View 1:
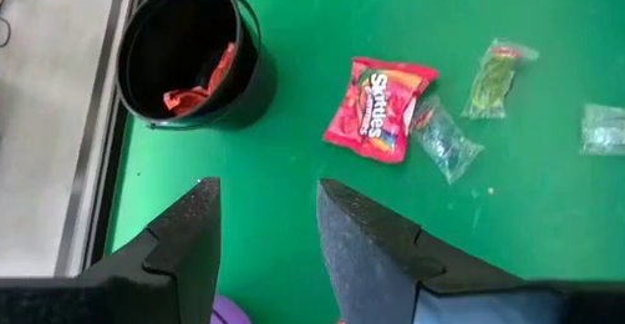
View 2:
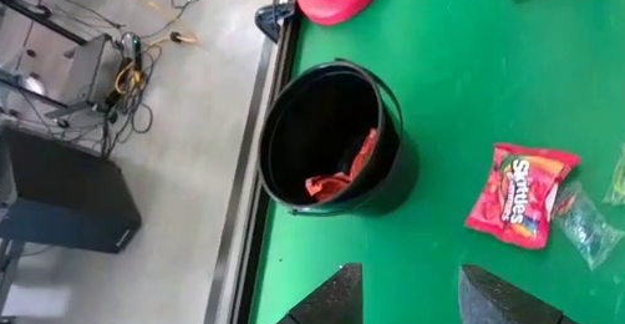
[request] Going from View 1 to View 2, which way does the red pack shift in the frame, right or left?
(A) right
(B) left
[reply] A
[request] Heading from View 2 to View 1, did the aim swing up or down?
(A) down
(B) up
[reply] A
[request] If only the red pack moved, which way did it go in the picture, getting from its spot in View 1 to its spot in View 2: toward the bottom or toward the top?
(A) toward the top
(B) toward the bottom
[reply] B
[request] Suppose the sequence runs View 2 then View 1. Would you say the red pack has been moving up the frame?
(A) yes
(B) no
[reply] A
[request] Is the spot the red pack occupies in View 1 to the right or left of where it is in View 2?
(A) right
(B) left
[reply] B
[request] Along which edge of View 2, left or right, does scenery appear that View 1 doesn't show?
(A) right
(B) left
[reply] B
